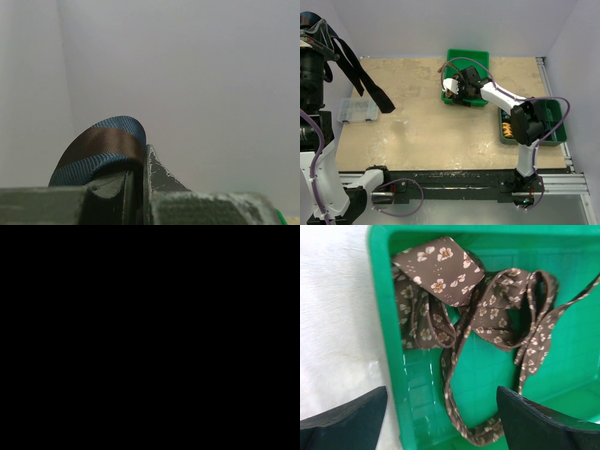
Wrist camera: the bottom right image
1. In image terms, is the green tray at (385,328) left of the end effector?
yes
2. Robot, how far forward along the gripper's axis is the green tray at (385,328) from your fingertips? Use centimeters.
That'd be 1.8 cm.
